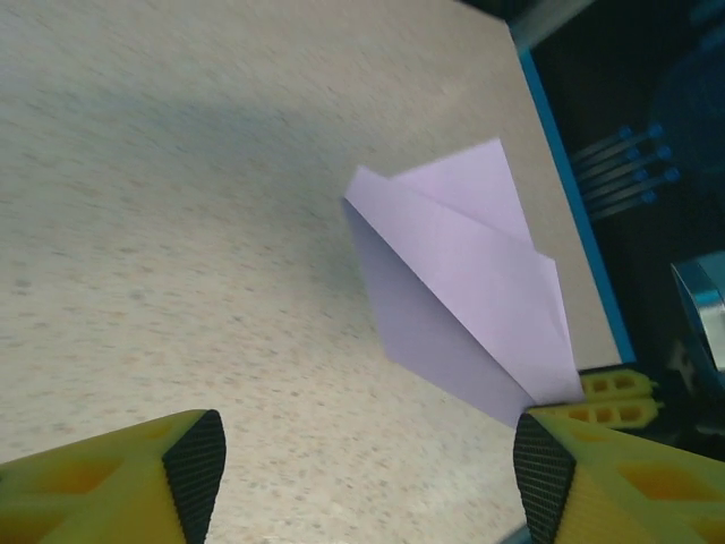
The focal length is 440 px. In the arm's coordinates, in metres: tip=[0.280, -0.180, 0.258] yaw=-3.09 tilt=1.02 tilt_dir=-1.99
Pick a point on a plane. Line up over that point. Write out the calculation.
Plane: pixel (465, 295)
Where the gripper would land: (140, 444)
Offset right in the picture ~ 0.100 m
Offset up in the picture ~ 0.068 m
Picture right, in the arm's axes = (cos(yaw), sin(yaw)) = (cos(-3.09), sin(-3.09)) = (-0.999, -0.052)
Picture up, in the arm's axes = (-sin(yaw), cos(yaw)) = (0.052, -0.999)
Move = offset right * picture right + offset up * picture up = 0.100 * (-0.999, -0.052) + 0.068 * (0.052, -0.999) = (-0.096, -0.073) m
New position = tip + move = (0.280, -0.180) + (-0.096, -0.073) = (0.184, -0.253) m
Distance to move = sqrt((-0.096)**2 + (-0.073)**2) = 0.121 m
Already lined up (within 0.02 m)? 0.121 >= 0.02, so no
